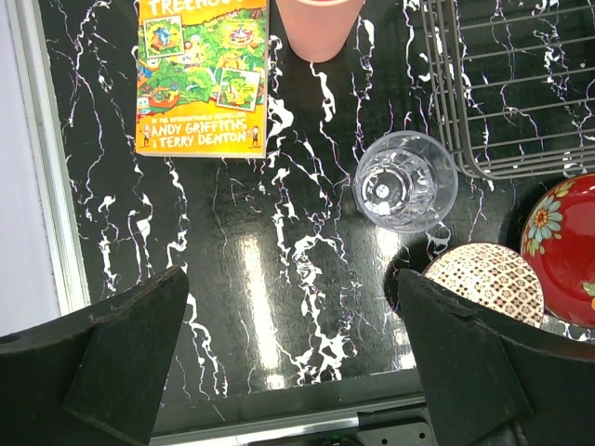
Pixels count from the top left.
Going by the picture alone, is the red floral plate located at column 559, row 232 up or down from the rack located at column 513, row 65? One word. down
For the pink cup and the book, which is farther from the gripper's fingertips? the book
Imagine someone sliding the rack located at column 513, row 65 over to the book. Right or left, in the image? left
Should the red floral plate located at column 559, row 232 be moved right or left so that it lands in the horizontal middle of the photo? left
